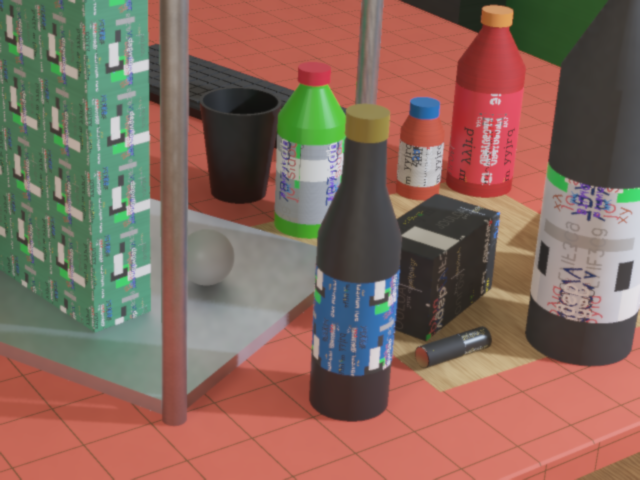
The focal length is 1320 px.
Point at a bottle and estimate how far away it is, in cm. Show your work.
Location: (486, 110)
Edge pixels: (478, 196), (498, 6)
Size in pixels = sqrt((498 - 478)**2 + (196 - 6)**2) = 191 px
Actual size ~ 19.2 cm
Distance from the camera = focal length * actual size / size in pixels = 1320 * 19.2 / 191 = 132.7 cm
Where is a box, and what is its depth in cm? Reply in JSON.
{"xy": [443, 262], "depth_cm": 105.8}
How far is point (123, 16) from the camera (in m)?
0.948
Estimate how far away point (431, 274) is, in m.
1.047
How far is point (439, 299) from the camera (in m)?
1.072
